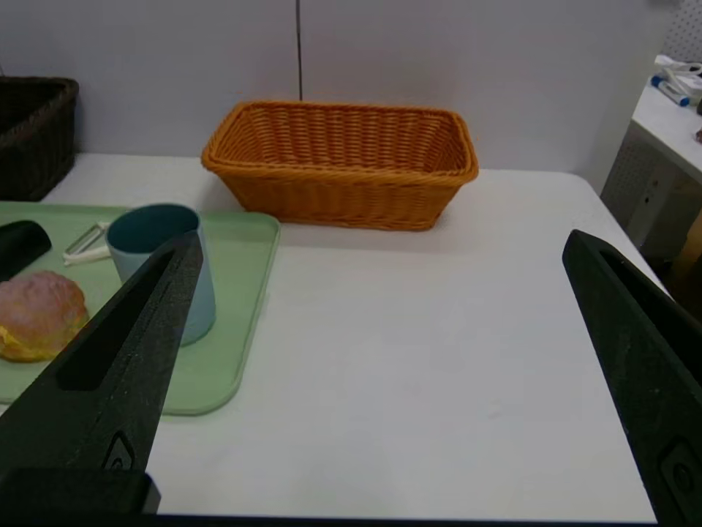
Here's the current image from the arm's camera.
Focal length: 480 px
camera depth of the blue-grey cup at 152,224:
389 mm
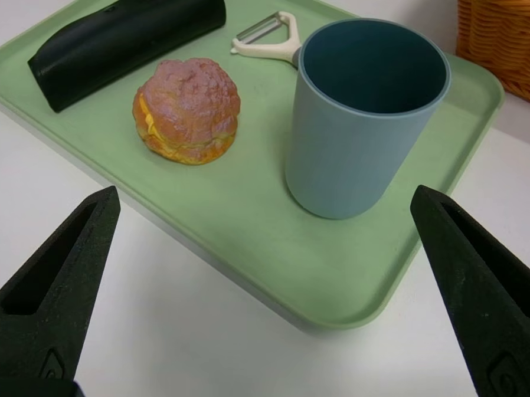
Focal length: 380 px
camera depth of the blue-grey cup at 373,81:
225 mm
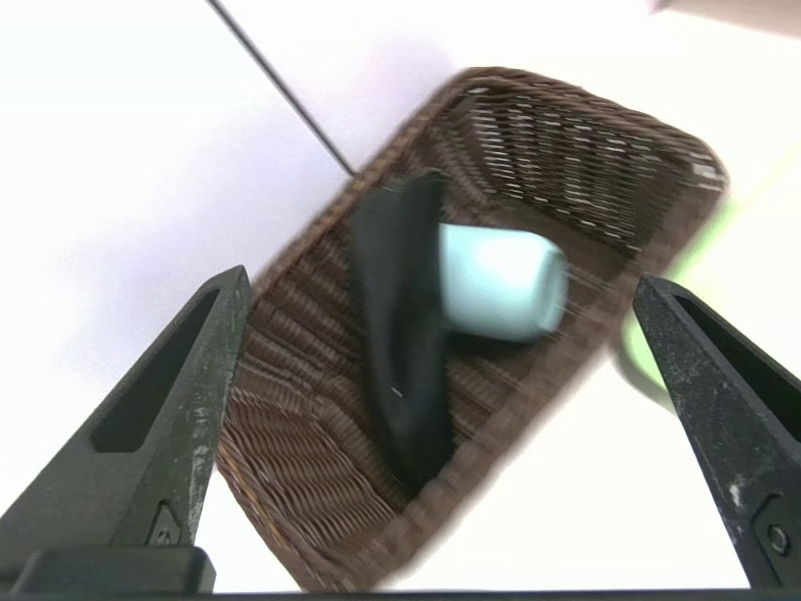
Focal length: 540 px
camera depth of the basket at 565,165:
344 mm
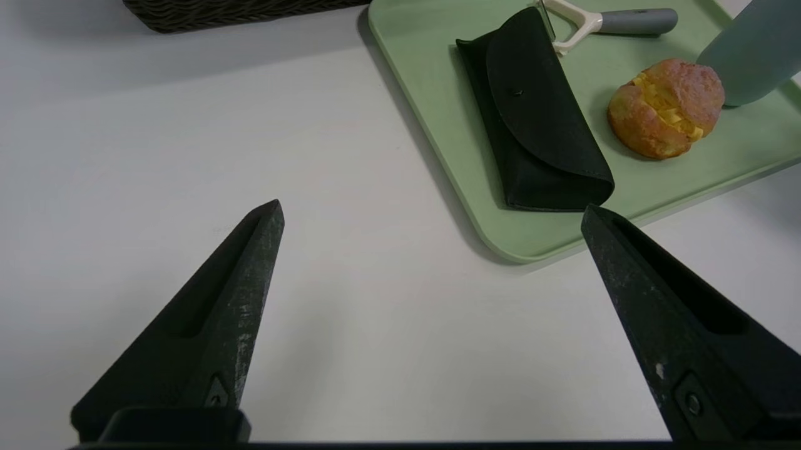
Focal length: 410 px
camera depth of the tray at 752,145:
356 mm
